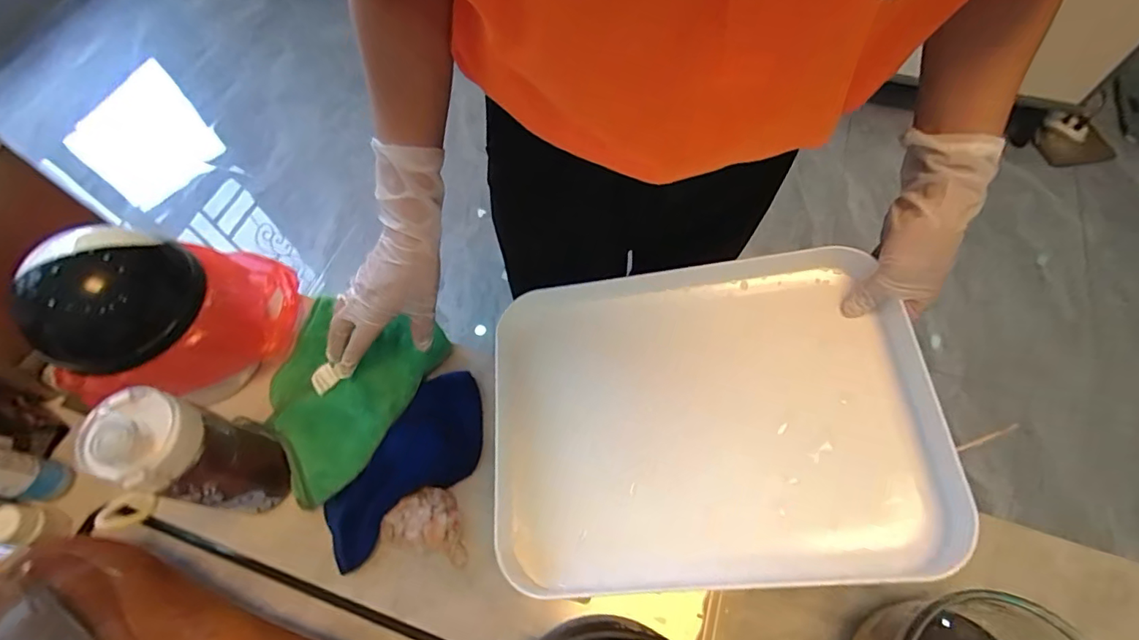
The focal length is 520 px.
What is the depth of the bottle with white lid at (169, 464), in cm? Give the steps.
Edges: (73, 464), (279, 444)
True size ~ 16.7 cm
Apparent size = sqrt((279 - 73)**2 + (464 - 444)**2) = 207 px
Distance = focal length * true size / apparent size = 520 * 16.7 / 207 = 42.0 cm
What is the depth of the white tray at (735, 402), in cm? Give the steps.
Edges: (495, 490), (972, 490)
True size ~ 39.4 cm
Apparent size = 972 - 495 = 477 px
Distance = focal length * true size / apparent size = 520 * 39.4 / 477 = 43.0 cm
